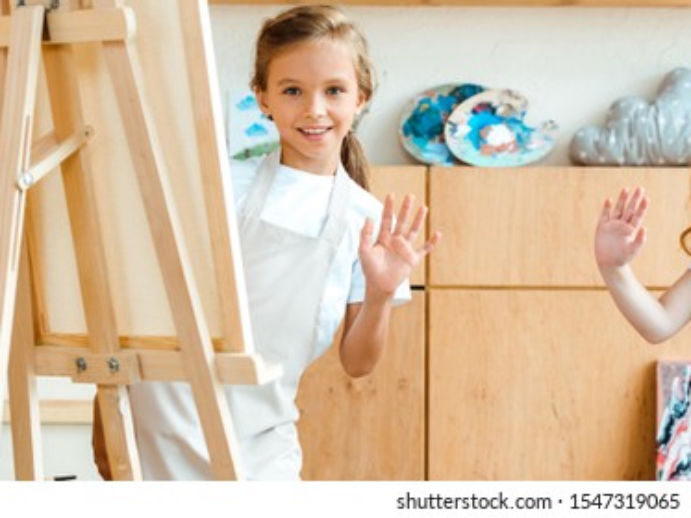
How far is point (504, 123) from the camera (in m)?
3.12
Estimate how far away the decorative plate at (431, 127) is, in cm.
316.6
